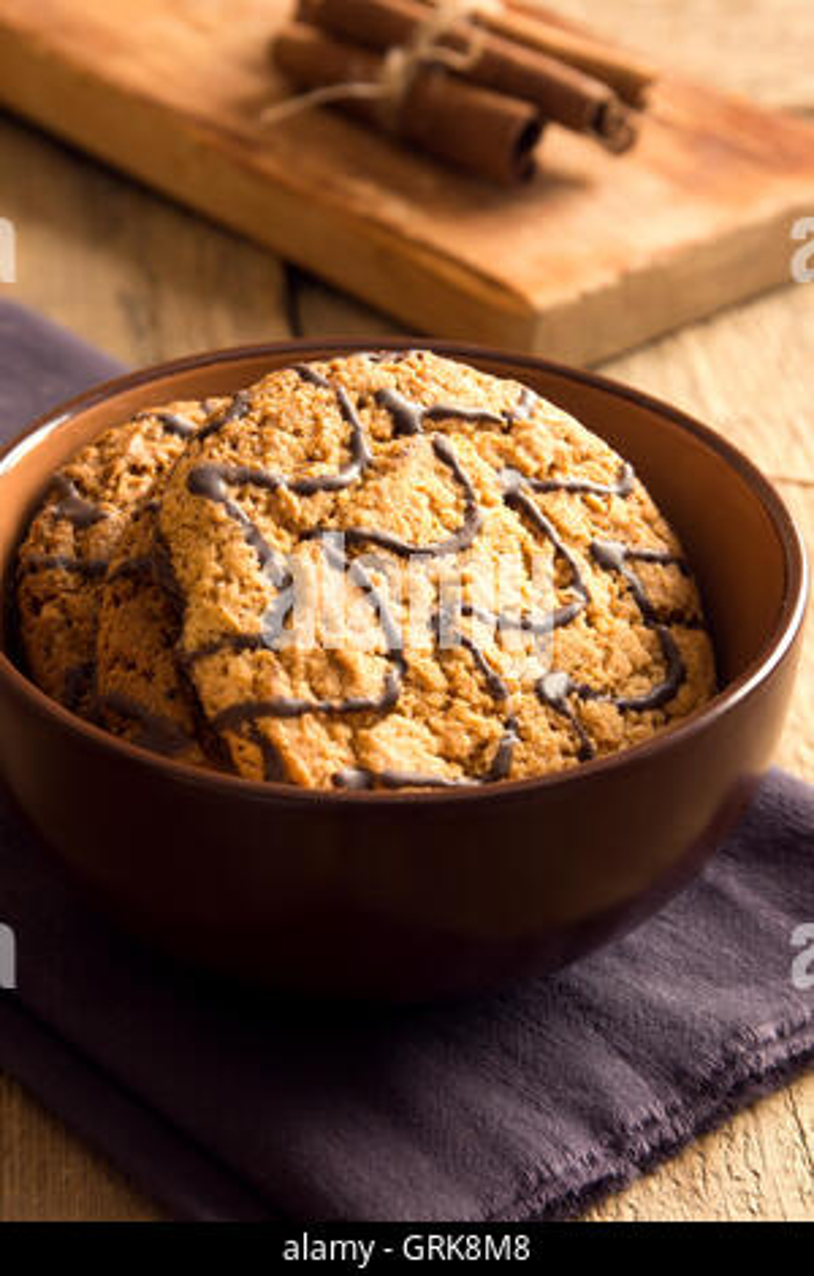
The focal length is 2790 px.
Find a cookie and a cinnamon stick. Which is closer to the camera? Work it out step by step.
Cookie: pixel (424, 582), depth ≈ 39.6 cm
Cinnamon stick: pixel (421, 109), depth ≈ 63.3 cm
Compare the depths: 39.6 < 63.3
Answer: cookie
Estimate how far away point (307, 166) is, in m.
0.628
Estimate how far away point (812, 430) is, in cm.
58.7
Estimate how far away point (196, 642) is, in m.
0.385
